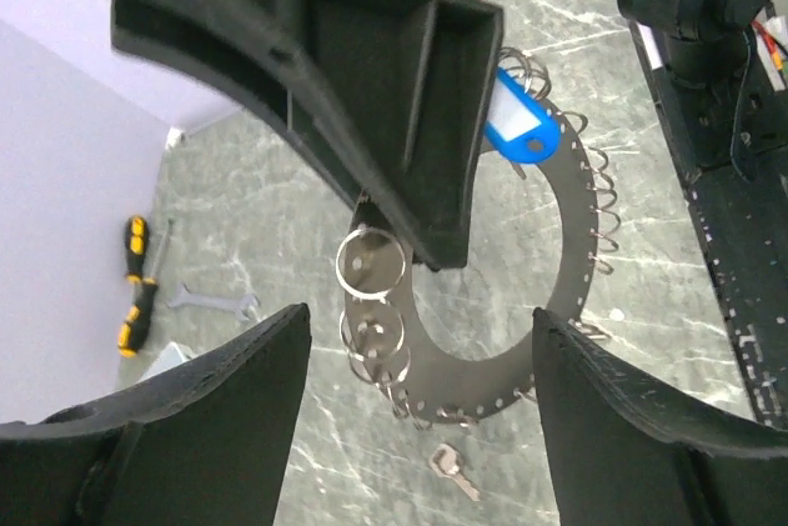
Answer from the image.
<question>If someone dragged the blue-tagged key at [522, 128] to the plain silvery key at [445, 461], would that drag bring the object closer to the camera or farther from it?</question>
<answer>farther</answer>
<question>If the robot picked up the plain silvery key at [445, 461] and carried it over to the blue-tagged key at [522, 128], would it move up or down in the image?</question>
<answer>up</answer>
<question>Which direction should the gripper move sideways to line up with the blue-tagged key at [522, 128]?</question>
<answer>right</answer>
